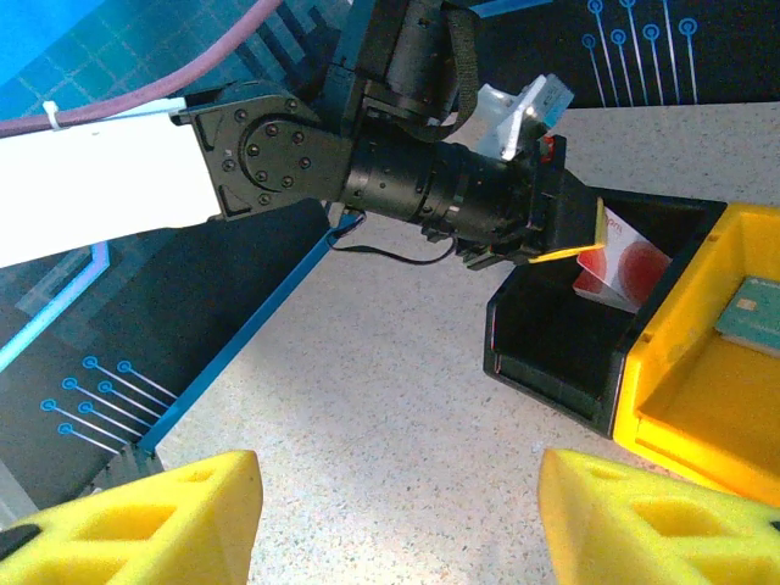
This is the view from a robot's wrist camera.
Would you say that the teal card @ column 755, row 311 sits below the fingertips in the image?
No.
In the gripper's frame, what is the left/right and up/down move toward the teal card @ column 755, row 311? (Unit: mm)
Move the gripper 261 millimetres to the right and 89 millimetres down.
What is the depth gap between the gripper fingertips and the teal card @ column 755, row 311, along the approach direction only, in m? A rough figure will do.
Roughly 0.24 metres.
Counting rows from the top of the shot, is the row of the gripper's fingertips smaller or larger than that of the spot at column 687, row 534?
The row number is smaller for the gripper's fingertips.
